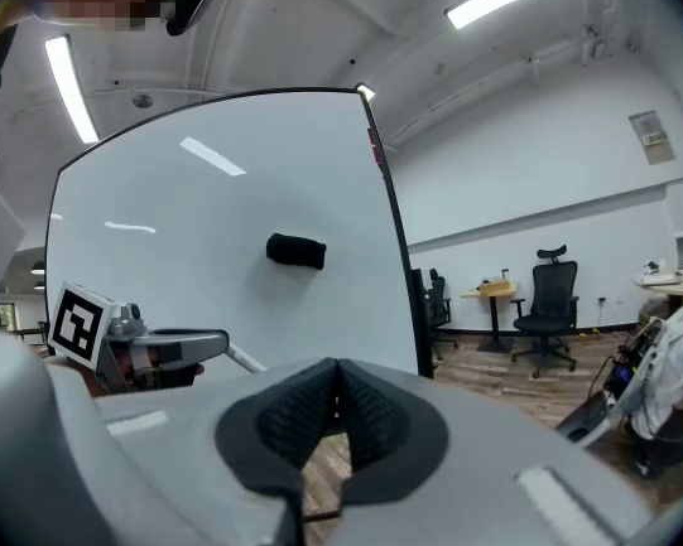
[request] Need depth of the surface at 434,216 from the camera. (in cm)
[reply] 259.2cm
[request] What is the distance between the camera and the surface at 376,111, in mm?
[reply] 2050mm
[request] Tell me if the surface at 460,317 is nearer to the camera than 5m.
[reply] yes
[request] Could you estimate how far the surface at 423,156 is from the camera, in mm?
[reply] 2540mm
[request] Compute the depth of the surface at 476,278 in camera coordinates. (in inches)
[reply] 90.0in
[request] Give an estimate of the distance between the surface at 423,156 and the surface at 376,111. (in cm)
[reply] 100.6cm
